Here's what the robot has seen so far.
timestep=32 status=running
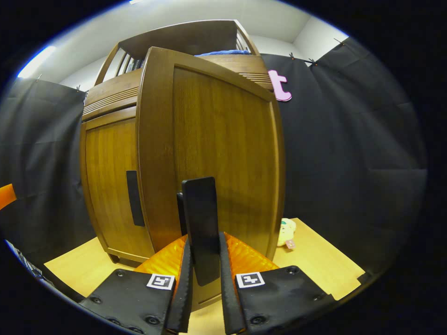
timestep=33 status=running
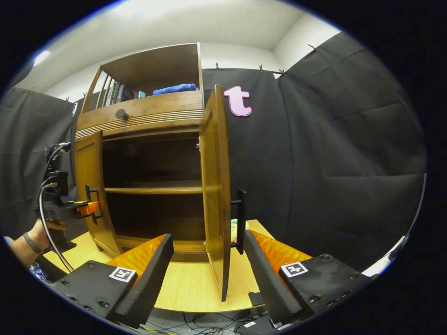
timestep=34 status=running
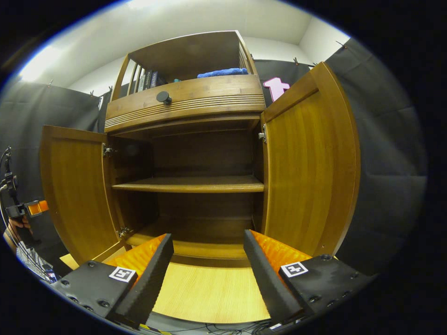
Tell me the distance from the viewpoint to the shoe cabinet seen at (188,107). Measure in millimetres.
Roughly 387 millimetres from the viewpoint.
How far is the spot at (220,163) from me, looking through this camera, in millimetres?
It's roughly 745 millimetres from the lens.
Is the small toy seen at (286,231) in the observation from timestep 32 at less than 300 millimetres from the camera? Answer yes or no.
no
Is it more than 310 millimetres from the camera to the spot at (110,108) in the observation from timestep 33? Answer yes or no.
yes
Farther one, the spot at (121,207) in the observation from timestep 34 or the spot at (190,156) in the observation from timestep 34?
The spot at (190,156) in the observation from timestep 34.
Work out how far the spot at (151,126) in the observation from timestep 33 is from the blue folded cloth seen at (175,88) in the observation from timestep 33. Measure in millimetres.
Somewhere around 194 millimetres.
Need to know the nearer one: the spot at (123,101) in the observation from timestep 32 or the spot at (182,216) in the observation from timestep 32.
The spot at (182,216) in the observation from timestep 32, it seems.
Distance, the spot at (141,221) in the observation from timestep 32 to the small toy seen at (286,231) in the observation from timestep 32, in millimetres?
That's roughly 566 millimetres.
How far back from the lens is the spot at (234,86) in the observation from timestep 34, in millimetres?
376 millimetres.
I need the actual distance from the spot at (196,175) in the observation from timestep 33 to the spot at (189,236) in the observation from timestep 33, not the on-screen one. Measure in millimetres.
Looks like 370 millimetres.
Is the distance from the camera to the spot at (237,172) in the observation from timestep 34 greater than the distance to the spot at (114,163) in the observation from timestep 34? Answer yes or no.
yes
